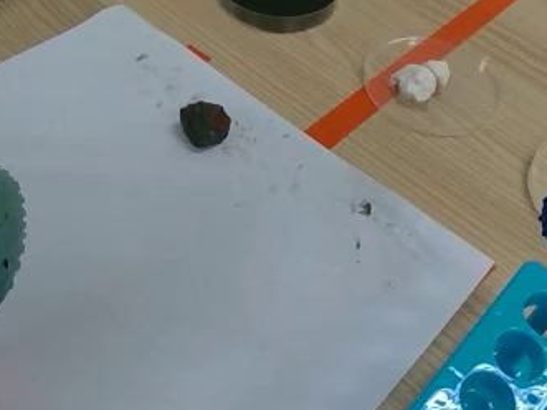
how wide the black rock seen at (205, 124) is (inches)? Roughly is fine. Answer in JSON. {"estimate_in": 1}
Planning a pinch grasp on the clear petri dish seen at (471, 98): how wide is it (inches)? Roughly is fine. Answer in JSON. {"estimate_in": 4}
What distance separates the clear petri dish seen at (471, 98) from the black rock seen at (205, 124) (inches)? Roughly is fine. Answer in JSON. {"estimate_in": 7}
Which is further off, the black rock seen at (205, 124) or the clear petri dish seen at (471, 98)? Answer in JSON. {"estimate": "clear petri dish"}
